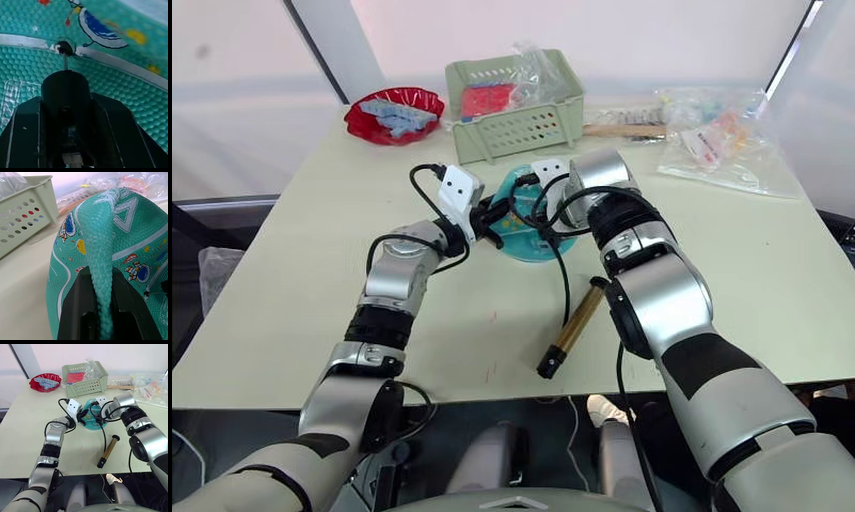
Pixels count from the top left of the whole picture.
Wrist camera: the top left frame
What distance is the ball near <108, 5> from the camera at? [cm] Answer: Approximately 6.9 cm.
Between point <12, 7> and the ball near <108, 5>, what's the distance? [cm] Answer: That's roughly 3.9 cm.
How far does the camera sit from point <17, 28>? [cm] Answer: Depth: 9.8 cm.
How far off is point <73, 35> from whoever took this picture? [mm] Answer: That's 98 mm.
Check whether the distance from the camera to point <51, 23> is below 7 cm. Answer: Nope.
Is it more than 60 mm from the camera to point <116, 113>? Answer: Yep.
